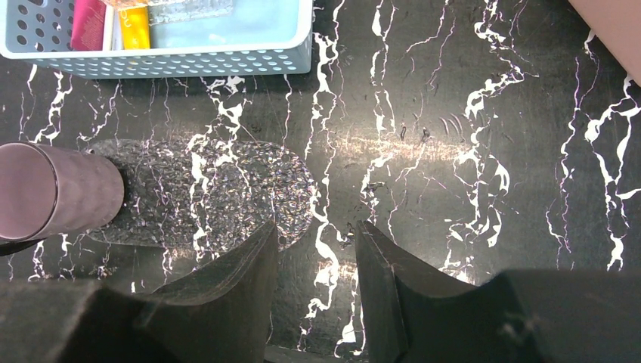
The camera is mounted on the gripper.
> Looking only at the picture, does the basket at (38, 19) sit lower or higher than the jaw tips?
higher
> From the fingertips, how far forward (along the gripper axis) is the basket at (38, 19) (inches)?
10 inches
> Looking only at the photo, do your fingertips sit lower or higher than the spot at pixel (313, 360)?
higher
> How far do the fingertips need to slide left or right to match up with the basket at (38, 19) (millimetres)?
273 millimetres to the left
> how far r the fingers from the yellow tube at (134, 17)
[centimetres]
34 centimetres
